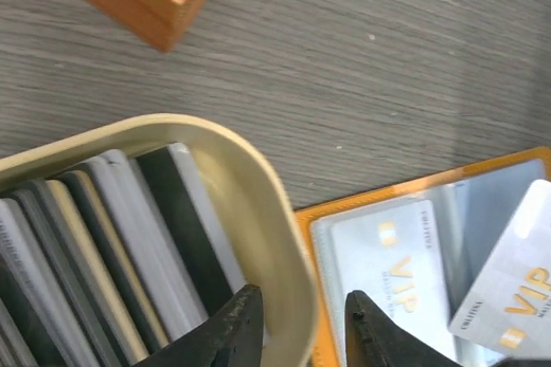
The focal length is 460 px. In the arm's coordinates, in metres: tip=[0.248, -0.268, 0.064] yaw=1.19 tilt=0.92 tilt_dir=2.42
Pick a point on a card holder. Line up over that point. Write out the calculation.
Card holder: pixel (473, 199)
Spot straight below the gripper: (286, 296)
Offset right in the picture ≈ 0.102 m
Offset up in the picture ≈ 0.039 m
Picture right, in the arm's axes = (cos(yaw), sin(yaw)) = (cos(1.19), sin(1.19)) = (0.372, 0.928)
Picture up, in the arm's axes = (-sin(yaw), cos(yaw)) = (-0.928, 0.372)
Move = offset right · picture right + offset up · picture up = 0.102 · (0.372, 0.928) + 0.039 · (-0.928, 0.372) = (0.002, 0.109) m
Target = tip + move = (0.248, -0.268) + (0.002, 0.109) = (0.250, -0.159) m
Length of the move = √(0.002² + 0.109²) = 0.109 m
Already lined up (within 0.02 m)? 0.109 ≥ 0.02, so no
